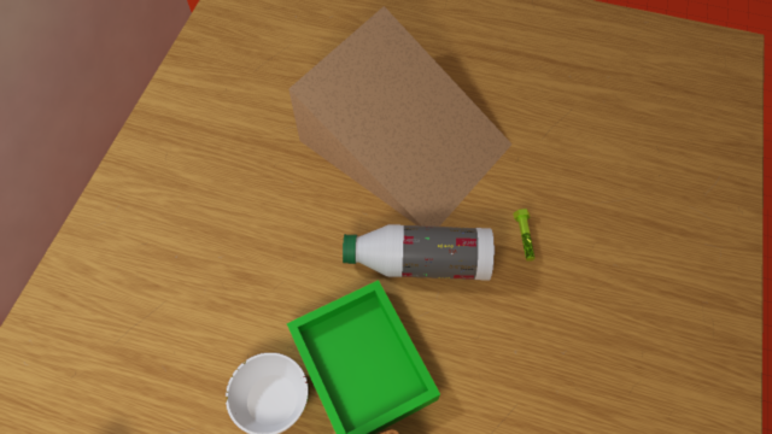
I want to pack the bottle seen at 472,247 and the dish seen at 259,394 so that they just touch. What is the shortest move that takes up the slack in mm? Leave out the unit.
109

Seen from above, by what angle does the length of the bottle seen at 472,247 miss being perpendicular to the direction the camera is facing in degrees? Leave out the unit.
2

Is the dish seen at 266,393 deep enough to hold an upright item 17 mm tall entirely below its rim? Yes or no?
yes

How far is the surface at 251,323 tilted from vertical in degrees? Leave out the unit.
90

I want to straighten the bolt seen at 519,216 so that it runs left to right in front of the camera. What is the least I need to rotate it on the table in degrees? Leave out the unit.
86

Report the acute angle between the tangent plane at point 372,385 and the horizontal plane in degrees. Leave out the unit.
0

